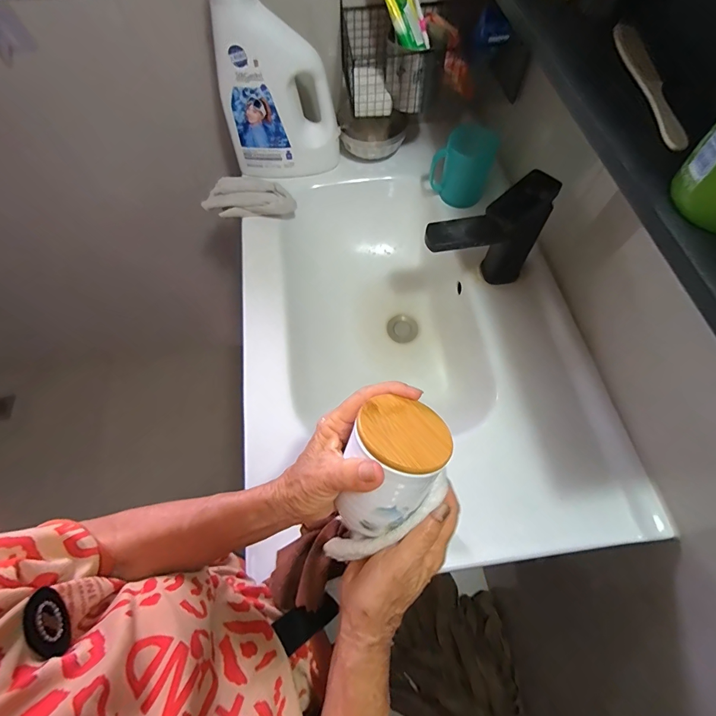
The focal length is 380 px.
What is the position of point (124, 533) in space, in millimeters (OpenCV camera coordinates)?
(-189, 142, 310)

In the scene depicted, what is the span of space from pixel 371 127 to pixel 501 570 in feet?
3.94

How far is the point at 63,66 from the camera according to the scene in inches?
27.50

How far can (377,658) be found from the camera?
10.60 inches

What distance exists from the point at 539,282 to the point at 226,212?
0.53 meters

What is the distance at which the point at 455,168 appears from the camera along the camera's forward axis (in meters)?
0.65

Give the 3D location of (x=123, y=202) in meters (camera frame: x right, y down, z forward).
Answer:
(-0.736, -0.487, 1.199)

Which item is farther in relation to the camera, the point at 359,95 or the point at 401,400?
the point at 359,95

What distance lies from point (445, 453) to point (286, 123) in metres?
0.63

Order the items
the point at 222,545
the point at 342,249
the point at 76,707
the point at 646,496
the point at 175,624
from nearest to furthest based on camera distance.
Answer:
the point at 76,707
the point at 175,624
the point at 222,545
the point at 646,496
the point at 342,249

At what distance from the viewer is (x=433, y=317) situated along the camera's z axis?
0.70 meters

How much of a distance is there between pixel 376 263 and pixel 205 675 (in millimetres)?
657

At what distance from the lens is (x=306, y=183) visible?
729 mm

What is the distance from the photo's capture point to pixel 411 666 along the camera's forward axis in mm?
969

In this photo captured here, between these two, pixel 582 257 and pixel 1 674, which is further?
pixel 582 257

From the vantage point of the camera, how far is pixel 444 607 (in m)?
0.99

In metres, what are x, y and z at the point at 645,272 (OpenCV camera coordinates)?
(0.368, -0.109, 0.491)

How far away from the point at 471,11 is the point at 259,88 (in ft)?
1.20

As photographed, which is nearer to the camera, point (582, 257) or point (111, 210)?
point (582, 257)

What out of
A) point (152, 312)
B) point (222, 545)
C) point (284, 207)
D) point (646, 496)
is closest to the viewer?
point (222, 545)

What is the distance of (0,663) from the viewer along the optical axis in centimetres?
18.8

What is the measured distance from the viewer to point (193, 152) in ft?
3.60

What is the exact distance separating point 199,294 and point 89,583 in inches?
53.58
